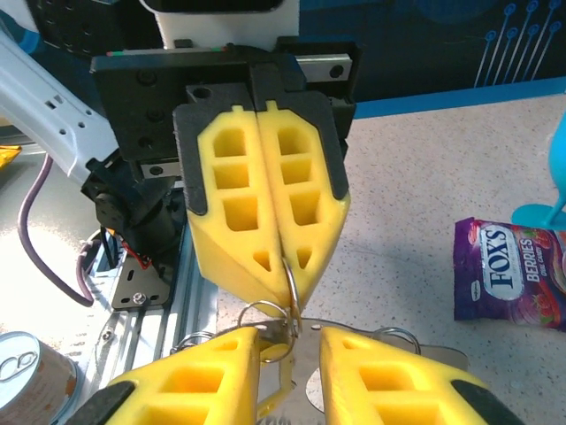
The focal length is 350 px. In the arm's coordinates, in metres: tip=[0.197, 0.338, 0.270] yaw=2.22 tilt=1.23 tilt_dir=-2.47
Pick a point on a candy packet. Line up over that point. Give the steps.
Candy packet: at (509, 278)
Going straight down, the gripper lands at: (292, 360)
Offset right in the image ≈ 0.212 m
Offset up in the image ≈ 0.157 m
Image right, in the arm's axes = (cos(yaw), sin(yaw)) = (cos(2.22), sin(2.22)) = (-0.605, 0.797)
Image up, in the arm's axes = (-sin(yaw), cos(yaw)) = (-0.797, -0.605)
Move = offset right * image right + offset up * image up = 0.212 * (-0.605, 0.797) + 0.157 * (-0.797, -0.605) = (-0.253, 0.074) m
Goal = tip + move = (0.197, 0.338) + (-0.253, 0.074) = (-0.056, 0.412) m
Length of the move = sqrt((-0.253)^2 + 0.074^2) = 0.264 m
Lined up before the move (within 0.02 m)? 0.264 >= 0.02, so no
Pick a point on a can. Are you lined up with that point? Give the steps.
Can: at (38, 376)
Going straight down, the gripper lands at: (292, 360)
Offset right in the image ≈ -0.230 m
Offset up in the image ≈ 0.068 m (measured in the arm's xy plane; from this camera angle, the point appears below the landing spot)
Image right, in the arm's axes = (cos(yaw), sin(yaw)) = (cos(2.22), sin(2.22)) = (-0.605, 0.797)
Image up, in the arm's axes = (-sin(yaw), cos(yaw)) = (-0.797, -0.605)
Move = offset right * image right + offset up * image up = -0.230 * (-0.605, 0.797) + 0.068 * (-0.797, -0.605) = (0.085, -0.224) m
Goal = tip + move = (0.197, 0.338) + (0.085, -0.224) = (0.282, 0.114) m
Length of the move = sqrt(0.085^2 + (-0.224)^2) = 0.240 m
Lined up (within 0.02 m)? 0.240 >= 0.02, so no
